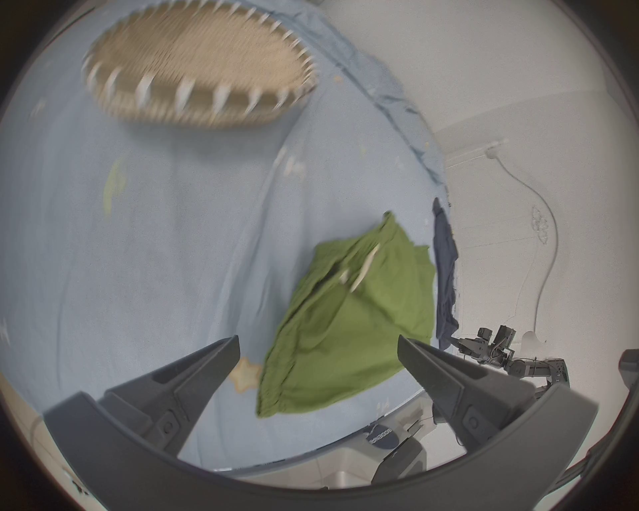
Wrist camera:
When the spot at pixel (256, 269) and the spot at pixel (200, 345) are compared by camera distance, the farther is the spot at pixel (256, 269).
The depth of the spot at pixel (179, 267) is 0.12 m.
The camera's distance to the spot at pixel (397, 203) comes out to 0.40 m.
